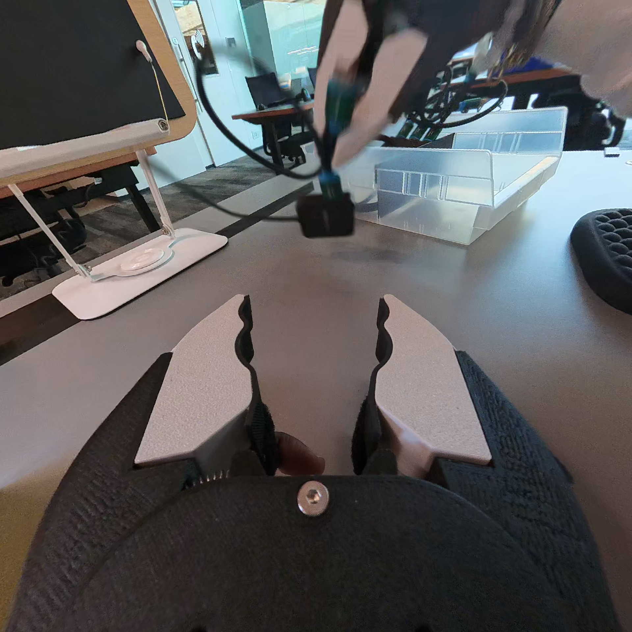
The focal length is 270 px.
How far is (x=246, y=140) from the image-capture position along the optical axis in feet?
16.251

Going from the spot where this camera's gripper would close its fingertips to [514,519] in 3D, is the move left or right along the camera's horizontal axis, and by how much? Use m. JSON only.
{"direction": "right", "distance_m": 0.038}

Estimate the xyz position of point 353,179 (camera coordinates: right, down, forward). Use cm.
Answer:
(5.3, -19.6, 38.0)

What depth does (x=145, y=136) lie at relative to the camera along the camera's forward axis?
1.068 feet

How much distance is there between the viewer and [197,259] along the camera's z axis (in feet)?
1.279

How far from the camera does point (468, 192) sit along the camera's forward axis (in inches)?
10.92

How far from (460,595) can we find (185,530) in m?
0.044

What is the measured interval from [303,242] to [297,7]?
20.312ft

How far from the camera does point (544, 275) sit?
0.845 ft

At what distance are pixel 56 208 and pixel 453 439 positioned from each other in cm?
177.8

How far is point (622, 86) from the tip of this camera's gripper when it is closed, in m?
0.266

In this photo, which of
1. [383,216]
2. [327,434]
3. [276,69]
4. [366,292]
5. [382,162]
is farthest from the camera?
[276,69]

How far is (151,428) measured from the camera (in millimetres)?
66

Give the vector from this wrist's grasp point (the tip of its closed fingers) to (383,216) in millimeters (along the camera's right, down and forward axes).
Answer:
(98, -135, 239)

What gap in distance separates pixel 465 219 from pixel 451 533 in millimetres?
325

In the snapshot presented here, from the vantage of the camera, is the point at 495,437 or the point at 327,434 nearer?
the point at 495,437

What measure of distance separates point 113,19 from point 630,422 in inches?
23.38

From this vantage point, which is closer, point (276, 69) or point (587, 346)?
point (587, 346)

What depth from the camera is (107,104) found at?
305 mm

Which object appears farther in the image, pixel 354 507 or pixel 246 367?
pixel 246 367

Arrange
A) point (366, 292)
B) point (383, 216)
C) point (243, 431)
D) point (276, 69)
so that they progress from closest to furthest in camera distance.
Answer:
point (243, 431) → point (366, 292) → point (383, 216) → point (276, 69)

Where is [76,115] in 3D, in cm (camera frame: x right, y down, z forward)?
(-25.9, -21.7, 28.7)

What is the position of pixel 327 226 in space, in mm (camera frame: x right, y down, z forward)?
(13, -97, 285)

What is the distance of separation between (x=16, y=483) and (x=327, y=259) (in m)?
0.331

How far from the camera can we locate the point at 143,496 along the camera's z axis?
5.3 cm

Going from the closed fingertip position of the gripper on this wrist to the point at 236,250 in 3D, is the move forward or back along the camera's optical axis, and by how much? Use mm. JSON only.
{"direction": "forward", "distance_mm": 263}

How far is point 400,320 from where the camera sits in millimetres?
105
